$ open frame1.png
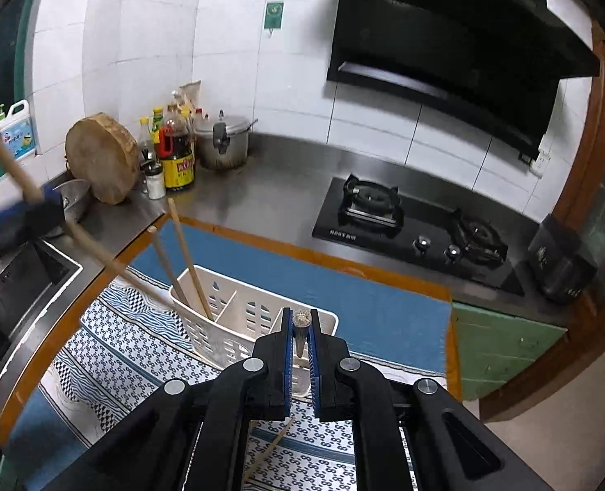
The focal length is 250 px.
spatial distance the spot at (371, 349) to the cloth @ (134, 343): 40 cm
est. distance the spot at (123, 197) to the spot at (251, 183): 44 cm
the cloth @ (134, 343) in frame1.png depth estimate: 33 cm
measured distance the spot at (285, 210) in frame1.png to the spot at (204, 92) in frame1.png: 73 cm
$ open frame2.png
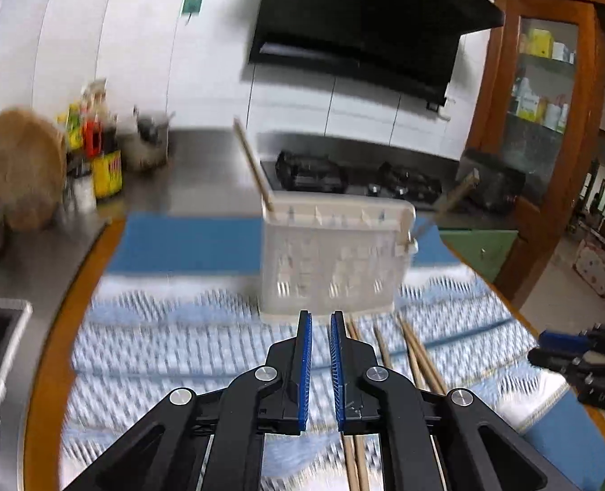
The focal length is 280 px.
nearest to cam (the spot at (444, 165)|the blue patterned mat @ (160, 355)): The blue patterned mat @ (160, 355)
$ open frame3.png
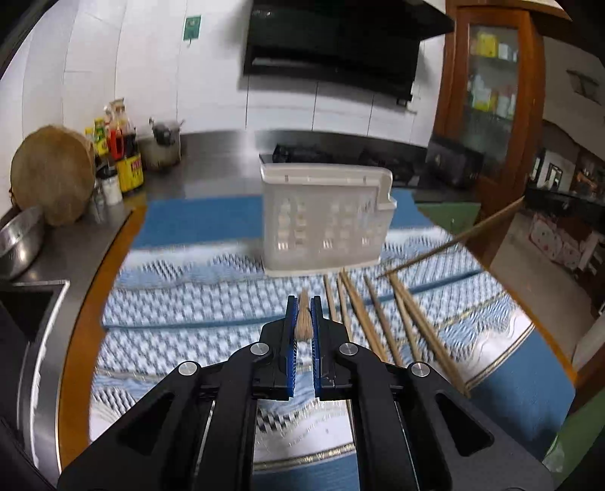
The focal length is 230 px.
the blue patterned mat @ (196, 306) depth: 27 cm
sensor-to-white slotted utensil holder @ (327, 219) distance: 30 cm
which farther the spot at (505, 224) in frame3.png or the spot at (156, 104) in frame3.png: The spot at (505, 224) in frame3.png
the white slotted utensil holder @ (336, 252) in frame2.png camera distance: 29 cm
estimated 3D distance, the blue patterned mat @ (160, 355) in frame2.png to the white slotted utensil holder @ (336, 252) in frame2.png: 23 cm
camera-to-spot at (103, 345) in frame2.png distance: 25 cm
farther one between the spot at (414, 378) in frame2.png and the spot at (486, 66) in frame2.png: The spot at (486, 66) in frame2.png
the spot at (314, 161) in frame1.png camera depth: 100 cm
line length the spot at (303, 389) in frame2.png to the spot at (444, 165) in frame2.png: 152 cm
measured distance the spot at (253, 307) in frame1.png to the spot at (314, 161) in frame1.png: 82 cm
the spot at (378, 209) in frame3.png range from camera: 31 cm
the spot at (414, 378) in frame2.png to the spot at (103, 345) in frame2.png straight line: 37 cm
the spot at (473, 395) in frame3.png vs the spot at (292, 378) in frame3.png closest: The spot at (292, 378) in frame3.png
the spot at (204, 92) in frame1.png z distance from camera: 93 cm
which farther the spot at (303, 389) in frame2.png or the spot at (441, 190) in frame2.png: The spot at (441, 190) in frame2.png
